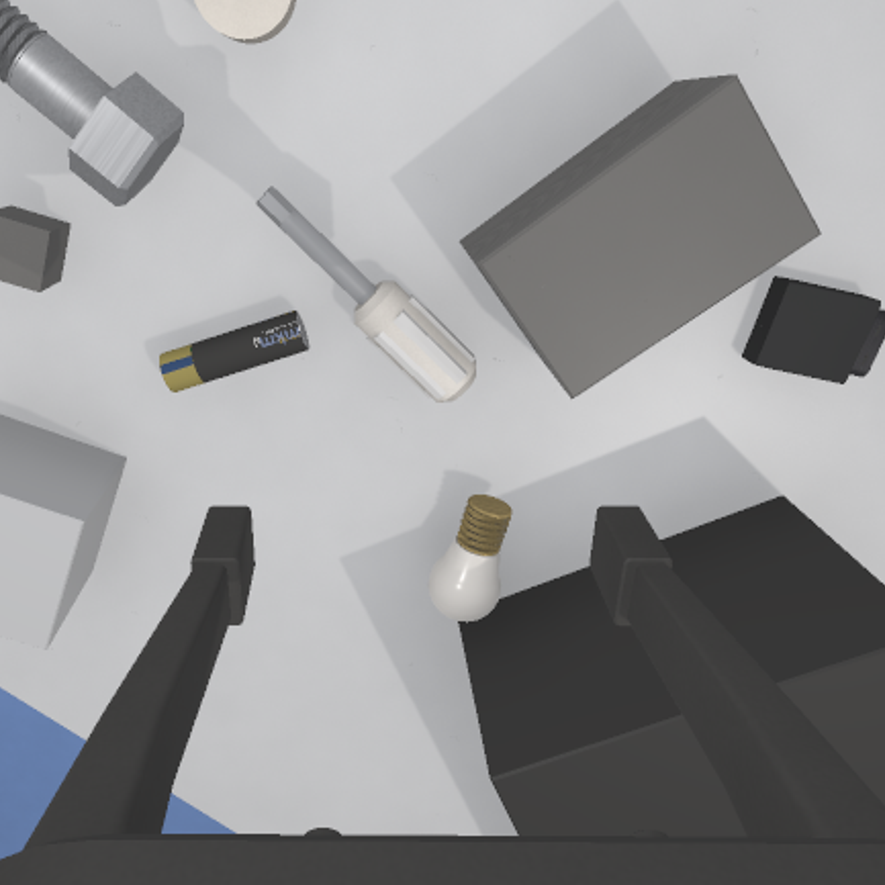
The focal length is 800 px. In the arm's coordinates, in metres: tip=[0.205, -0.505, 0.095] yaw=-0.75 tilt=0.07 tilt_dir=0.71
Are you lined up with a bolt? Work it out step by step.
Bolt: pixel (48, 76)
Spot straight below the gripper: (395, 369)
Offset right in the image ≈ -0.101 m
Offset up in the image ≈ 0.096 m
Image right, in the arm's axes = (cos(yaw), sin(yaw)) = (cos(-0.75), sin(-0.75)) = (0.732, -0.682)
Image up, in the arm's axes = (-sin(yaw), cos(yaw)) = (0.682, 0.732)
Move = offset right × image right + offset up × image up = -0.101 × (0.732, -0.682) + 0.096 × (0.682, 0.732) = (-0.008, 0.139) m
Target = tip + move = (0.205, -0.505) + (-0.008, 0.139) = (0.197, -0.366) m
Distance to move = √((-0.008)² + 0.139²) = 0.139 m
Lined up (within 0.02 m)? 0.139 ≥ 0.02, so no
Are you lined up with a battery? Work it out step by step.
Battery: pixel (234, 352)
Spot straight below the gripper: (395, 369)
Offset right in the image ≈ -0.055 m
Offset up in the image ≈ 0.010 m
Image right, in the arm's axes = (cos(yaw), sin(yaw)) = (cos(-0.75), sin(-0.75)) = (0.732, -0.682)
Image up, in the arm's axes = (-sin(yaw), cos(yaw)) = (0.682, 0.732)
Move = offset right × image right + offset up × image up = -0.055 × (0.732, -0.682) + 0.010 × (0.682, 0.732) = (-0.033, 0.045) m
Target = tip + move = (0.205, -0.505) + (-0.033, 0.045) = (0.172, -0.460) m
Distance to move = √((-0.033)² + 0.045²) = 0.056 m
Lined up (within 0.02 m)? 0.056 ≥ 0.02, so no
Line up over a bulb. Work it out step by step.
Bulb: pixel (473, 563)
Spot straight below the gripper: (395, 369)
Offset right in the image ≈ 0.027 m
Offset up in the image ≈ -0.066 m
Image right, in the arm's axes = (cos(yaw), sin(yaw)) = (cos(-0.75), sin(-0.75)) = (0.732, -0.682)
Image up, in the arm's axes = (-sin(yaw), cos(yaw)) = (0.682, 0.732)
Move = offset right × image right + offset up × image up = 0.027 × (0.732, -0.682) + (-0.066) × (0.682, 0.732) = (-0.025, -0.067) m
Target = tip + move = (0.205, -0.505) + (-0.025, -0.067) = (0.180, -0.572) m
Distance to move = √((-0.025)² + (-0.067)²) = 0.072 m
Lined up before the move (within 0.02 m)? 0.072 ≥ 0.02, so no
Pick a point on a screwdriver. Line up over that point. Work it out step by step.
Screwdriver: pixel (385, 313)
Spot straight below the gripper: (395, 369)
Offset right in the image ≈ -0.004 m
Offset up in the image ≈ 0.025 m
Image right, in the arm's axes = (cos(yaw), sin(yaw)) = (cos(-0.75), sin(-0.75)) = (0.732, -0.682)
Image up, in the arm's axes = (-sin(yaw), cos(yaw)) = (0.682, 0.732)
Move = offset right × image right + offset up × image up = -0.004 × (0.732, -0.682) + 0.025 × (0.682, 0.732) = (0.014, 0.021) m
Target = tip + move = (0.205, -0.505) + (0.014, 0.021) = (0.219, -0.484) m
Distance to move = √(0.014² + 0.021²) = 0.025 m
Lined up before the move (within 0.02 m)? 0.025 ≥ 0.02, so no
